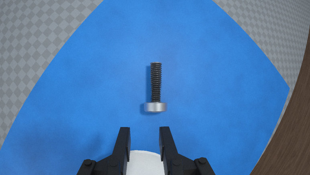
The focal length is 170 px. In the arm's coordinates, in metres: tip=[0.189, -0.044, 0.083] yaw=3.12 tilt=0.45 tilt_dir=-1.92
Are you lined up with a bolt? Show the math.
Bolt: at (155, 90)
Where the gripper would land: (132, 117)
Offset right in the picture ≈ 0.028 m
Offset up in the picture ≈ 0.036 m
Picture right, in the arm's axes = (cos(yaw), sin(yaw)) = (cos(3.12), sin(3.12)) = (-1.000, 0.022)
Picture up, in the arm's axes = (-sin(yaw), cos(yaw)) = (-0.022, -1.000)
Move = offset right × picture right + offset up × picture up = 0.028 × (-1.000, 0.022) + 0.036 × (-0.022, -1.000) = (-0.029, -0.035) m
New position = tip + move = (0.189, -0.044) + (-0.029, -0.035) = (0.160, -0.079) m
Length of the move = √((-0.029)² + (-0.035)²) = 0.045 m
Lined up (within 0.02 m)? 0.045 ≥ 0.02, so no
